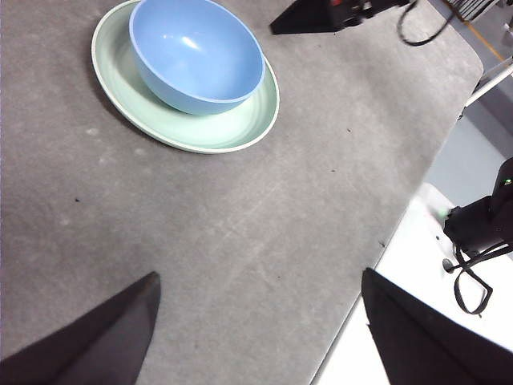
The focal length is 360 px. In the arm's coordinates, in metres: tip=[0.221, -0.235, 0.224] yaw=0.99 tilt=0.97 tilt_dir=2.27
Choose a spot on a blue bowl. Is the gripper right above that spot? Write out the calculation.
Blue bowl: pixel (200, 59)
Spot straight below the gripper: (163, 360)
Offset right in the picture ≈ -0.007 m, ignoring height (the point only appears right of the landing spot because of the viewpoint)
Offset up in the picture ≈ 0.317 m
Picture right, in the arm's axes = (cos(yaw), sin(yaw)) = (cos(0.99), sin(0.99)) = (0.549, 0.836)
Picture up, in the arm's axes = (-sin(yaw), cos(yaw)) = (-0.836, 0.549)
Move = offset right · picture right + offset up · picture up = -0.007 · (0.549, 0.836) + 0.317 · (-0.836, 0.549) = (-0.269, 0.168) m
New position = tip + move = (0.221, -0.235) + (-0.269, 0.168) = (-0.048, -0.067) m
Distance to move = √((-0.269)² + 0.168²) = 0.317 m
Lined up (within 0.02 m)? 0.317 ≥ 0.02, so no
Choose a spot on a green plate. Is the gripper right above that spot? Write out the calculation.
Green plate: pixel (228, 131)
Spot straight below the gripper: (163, 360)
Offset right in the picture ≈ 0.035 m
Offset up in the picture ≈ 0.230 m
Picture right, in the arm's axes = (cos(yaw), sin(yaw)) = (cos(0.99), sin(0.99)) = (0.549, 0.836)
Picture up, in the arm's axes = (-sin(yaw), cos(yaw)) = (-0.836, 0.549)
Move = offset right · picture right + offset up · picture up = 0.035 · (0.549, 0.836) + 0.230 · (-0.836, 0.549) = (-0.173, 0.156) m
New position = tip + move = (0.221, -0.235) + (-0.173, 0.156) = (0.048, -0.079) m
Distance to move = √((-0.173)² + 0.156²) = 0.233 m
Lined up (within 0.02 m)? 0.233 ≥ 0.02, so no
